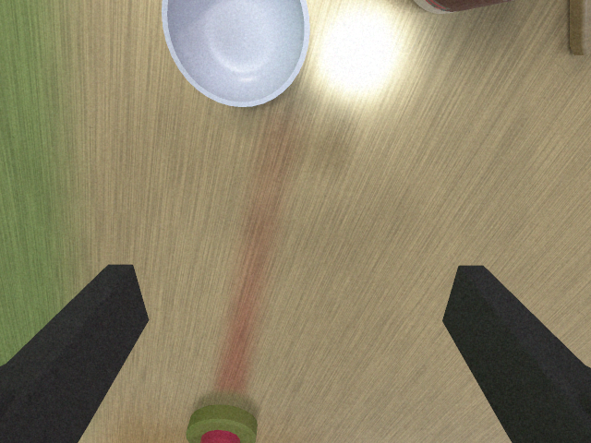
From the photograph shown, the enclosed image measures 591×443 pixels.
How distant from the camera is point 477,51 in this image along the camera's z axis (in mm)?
196

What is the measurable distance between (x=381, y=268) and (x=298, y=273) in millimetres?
76

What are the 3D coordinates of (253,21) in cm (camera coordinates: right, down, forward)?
(-2.5, -12.0, 18.5)

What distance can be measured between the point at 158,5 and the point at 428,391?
45.9 centimetres

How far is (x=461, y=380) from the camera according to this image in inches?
14.44

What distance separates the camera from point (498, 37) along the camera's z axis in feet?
0.631

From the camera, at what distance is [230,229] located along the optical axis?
0.859ft

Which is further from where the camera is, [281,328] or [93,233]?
[281,328]

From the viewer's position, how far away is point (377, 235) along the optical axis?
10.44 inches

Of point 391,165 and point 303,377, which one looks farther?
point 303,377

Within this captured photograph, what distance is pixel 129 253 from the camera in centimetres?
27.4

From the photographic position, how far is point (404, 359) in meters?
0.347

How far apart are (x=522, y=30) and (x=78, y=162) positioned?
0.315 meters

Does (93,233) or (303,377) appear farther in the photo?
(303,377)

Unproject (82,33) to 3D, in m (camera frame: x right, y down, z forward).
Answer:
(-0.132, -0.116, 0.191)

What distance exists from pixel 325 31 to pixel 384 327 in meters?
0.272

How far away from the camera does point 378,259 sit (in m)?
0.278
